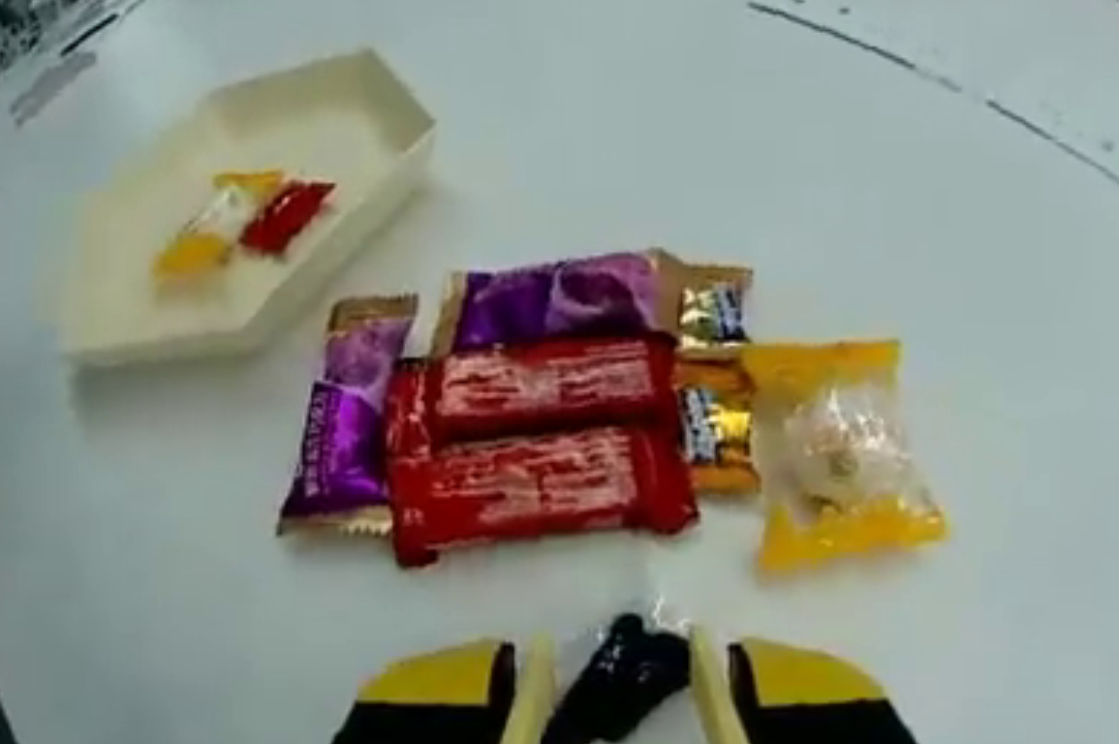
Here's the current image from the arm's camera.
In a pixel editor, which arrow, left or right, would you hold to drag a marker placed on the purple packet at (335, 489) over to the yellow packet at (847, 495)?
(a) left
(b) right
Answer: b
To grab the purple packet at (335, 489) from the side while staying clear of the yellow packet at (847, 495), approach from its left or right side, camera's view?
(a) right
(b) left
Answer: b
Which vertical edge of the picture, right or left, is furthest from the cream hexagonal tray at (335, 117)?
(a) left
(b) right
Answer: b
